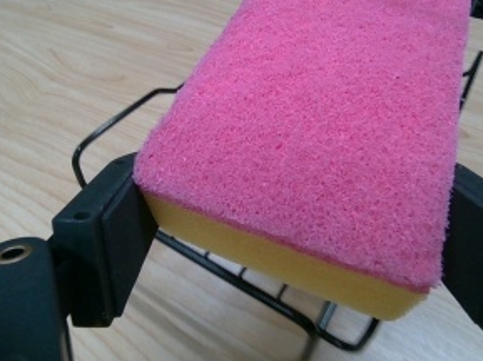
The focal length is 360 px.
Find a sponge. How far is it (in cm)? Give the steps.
Position in the image: (315, 119)
Edge pixels: (167, 113), (456, 149)
Size in the image = √((456 − 167)² + (149 − 113)²) = 291 px
Actual size ≈ 6.7 cm
Distance = focal length × actual size / size in the image = 360 × 6.7 / 291 = 8.3 cm
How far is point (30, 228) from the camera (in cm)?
20.6
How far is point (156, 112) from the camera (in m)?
0.270
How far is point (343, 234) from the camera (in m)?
0.071
